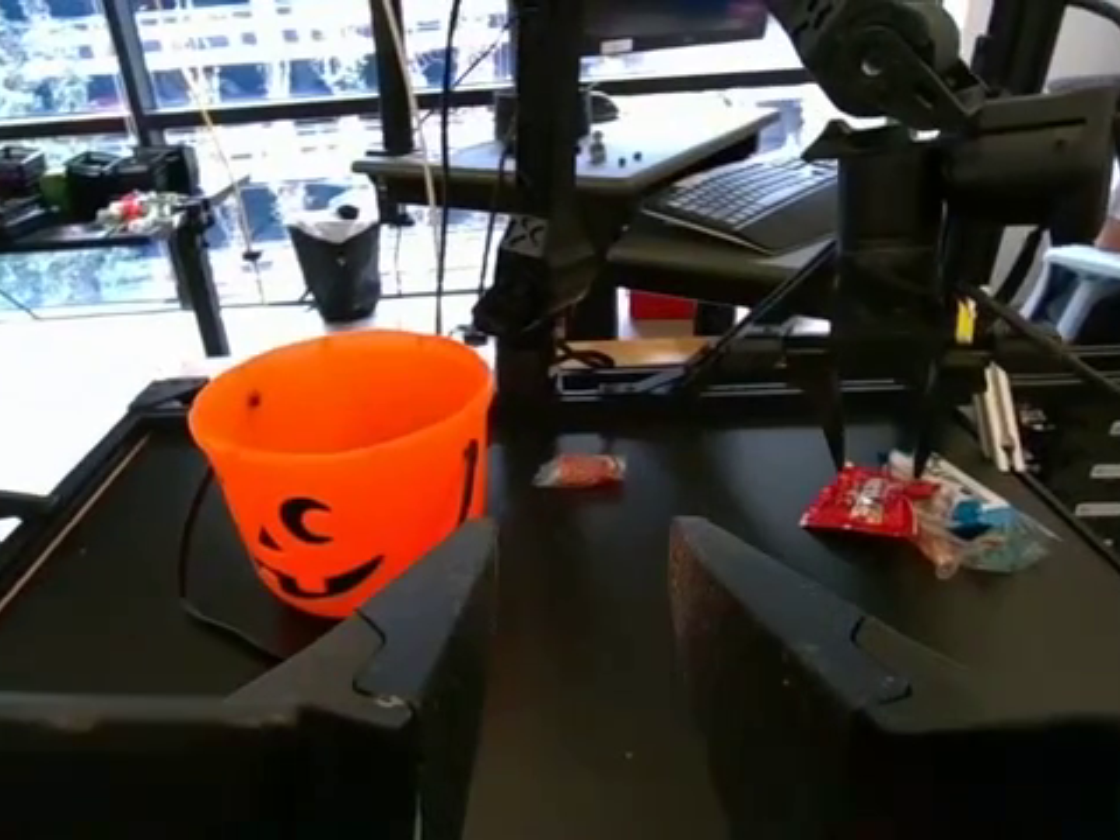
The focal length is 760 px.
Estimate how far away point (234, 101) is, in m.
3.312
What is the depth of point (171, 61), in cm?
323.3
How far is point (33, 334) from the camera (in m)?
3.400
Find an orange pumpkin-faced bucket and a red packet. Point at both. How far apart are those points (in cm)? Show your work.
Orange pumpkin-faced bucket: pixel (339, 428), depth: about 53.8 cm
Red packet: pixel (864, 502), depth: about 51.4 cm
Gap in the image plane: about 36.6 cm
Depth gap = 53.8 - 51.4 = 2.4 cm
Distance = sqrt(gap in the image plane^2 + depth gap^2) = sqrt(36.6^2 + 2.4^2) = 36.7 cm
